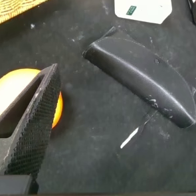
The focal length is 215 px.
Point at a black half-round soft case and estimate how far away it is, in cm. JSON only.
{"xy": [142, 81], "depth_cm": 28.1}
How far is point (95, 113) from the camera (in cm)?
28.2
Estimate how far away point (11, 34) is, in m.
0.28
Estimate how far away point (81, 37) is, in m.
0.31
